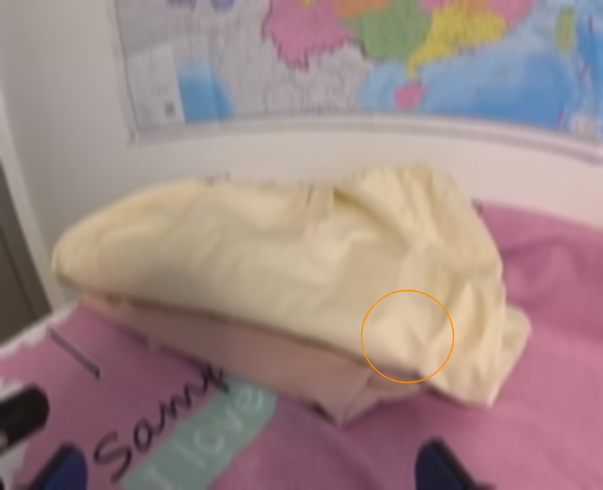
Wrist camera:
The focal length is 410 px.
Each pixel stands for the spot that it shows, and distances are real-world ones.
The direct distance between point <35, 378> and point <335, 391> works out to 26.6 cm.
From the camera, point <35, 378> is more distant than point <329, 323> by 5.4 cm.
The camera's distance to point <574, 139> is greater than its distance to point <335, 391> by 8.6 cm.
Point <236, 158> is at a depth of 59.3 cm.
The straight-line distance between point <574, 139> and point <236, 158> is 44.6 cm.
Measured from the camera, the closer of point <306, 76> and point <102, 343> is point <102, 343>.
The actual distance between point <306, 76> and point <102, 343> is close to 38.1 cm.
